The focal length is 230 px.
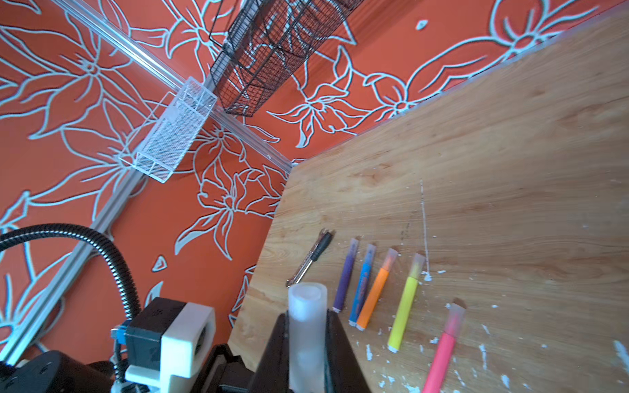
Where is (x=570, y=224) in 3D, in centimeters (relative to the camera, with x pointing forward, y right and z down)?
(26.2, 28.1, 2.9)

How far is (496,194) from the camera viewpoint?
0.33 m

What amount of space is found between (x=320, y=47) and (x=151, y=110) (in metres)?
0.54

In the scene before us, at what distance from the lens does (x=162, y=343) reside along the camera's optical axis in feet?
0.46

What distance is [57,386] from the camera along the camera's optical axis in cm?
16.5

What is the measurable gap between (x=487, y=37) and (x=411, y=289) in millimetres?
440

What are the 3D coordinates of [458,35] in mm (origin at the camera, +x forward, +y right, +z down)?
(431, 267, -282)

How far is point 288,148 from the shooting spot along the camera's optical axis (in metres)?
0.88

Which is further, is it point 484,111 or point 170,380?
point 484,111

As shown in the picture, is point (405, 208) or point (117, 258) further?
point (405, 208)

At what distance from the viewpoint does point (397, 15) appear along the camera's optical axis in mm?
433

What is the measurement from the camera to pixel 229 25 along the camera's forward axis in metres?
0.53

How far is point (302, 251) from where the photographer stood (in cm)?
60.7

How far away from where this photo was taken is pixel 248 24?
0.49 m

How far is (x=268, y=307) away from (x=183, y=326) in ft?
1.61

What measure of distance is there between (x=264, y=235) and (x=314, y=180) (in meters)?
0.29

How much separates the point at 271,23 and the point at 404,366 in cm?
63.7

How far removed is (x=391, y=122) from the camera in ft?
1.92

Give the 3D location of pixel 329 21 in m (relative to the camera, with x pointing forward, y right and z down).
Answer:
(0.457, 0.029, -0.330)

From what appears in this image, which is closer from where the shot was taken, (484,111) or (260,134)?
(484,111)

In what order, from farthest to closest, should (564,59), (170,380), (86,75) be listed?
(86,75)
(564,59)
(170,380)

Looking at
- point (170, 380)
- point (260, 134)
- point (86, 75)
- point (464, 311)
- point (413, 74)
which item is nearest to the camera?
point (170, 380)

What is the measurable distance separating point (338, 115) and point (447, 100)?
28.6 centimetres
